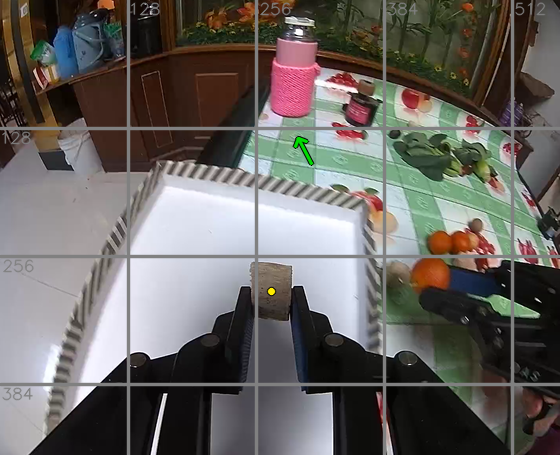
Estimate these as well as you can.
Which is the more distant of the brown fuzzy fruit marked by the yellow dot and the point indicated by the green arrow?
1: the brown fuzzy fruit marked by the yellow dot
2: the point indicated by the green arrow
2
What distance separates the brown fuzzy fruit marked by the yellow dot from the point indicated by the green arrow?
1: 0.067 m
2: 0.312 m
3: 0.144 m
2
